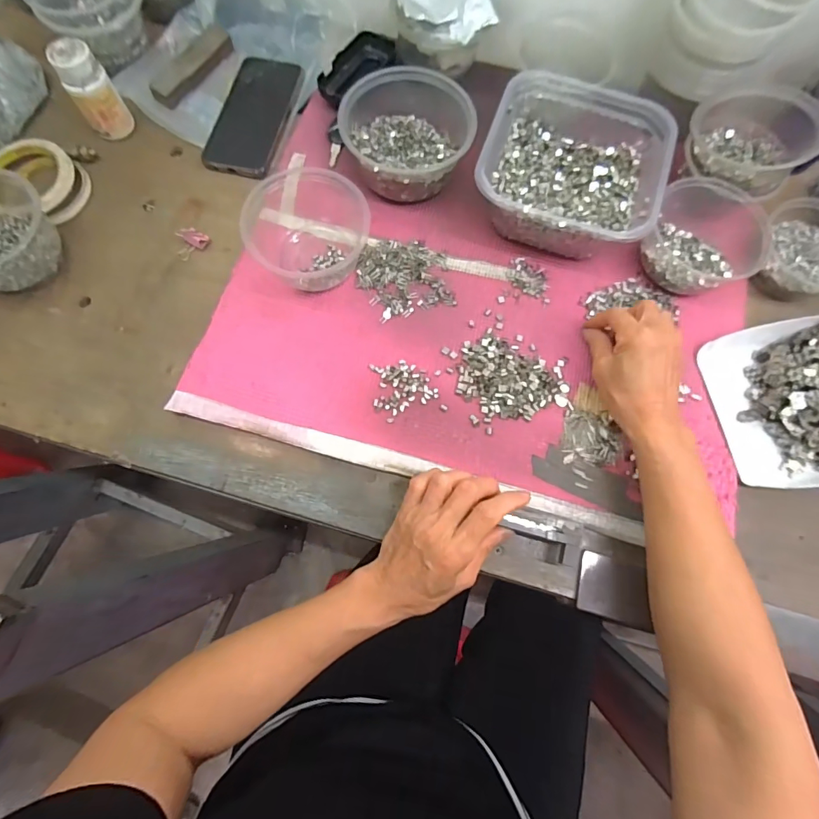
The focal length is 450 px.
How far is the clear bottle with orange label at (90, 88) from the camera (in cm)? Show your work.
Endpoints: (56, 38), (124, 139)
Physical span ≈ 13.0 cm
Span in the image = √((124 − 56)² + (139 − 38)²) = 122 px
Distance = focal length × physical span / span in the image = 450 × 13.0 / 122 = 48.0 cm
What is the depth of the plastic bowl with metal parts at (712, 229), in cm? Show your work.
Endpoints: (640, 242), (769, 242)
Physical span ≈ 13.2 cm
Span in the image = 769 − 640 = 129 px
Distance = focal length × physical span / span in the image = 450 × 13.2 / 129 = 46.0 cm
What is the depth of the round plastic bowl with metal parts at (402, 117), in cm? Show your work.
Endpoints: (337, 128), (477, 128)
Physical span ≈ 14.8 cm
Span in the image = 477 − 337 = 140 px
Distance = focal length × physical span / span in the image = 450 × 14.8 / 140 = 47.6 cm
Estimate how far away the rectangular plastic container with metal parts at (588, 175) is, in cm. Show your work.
Endpoints: (482, 146), (663, 196)
Physical span ≈ 19.5 cm
Span in the image = √((663 − 482)² + (196 − 146)²) = 188 px
Distance = focal length × physical span / span in the image = 450 × 19.5 / 188 = 46.7 cm
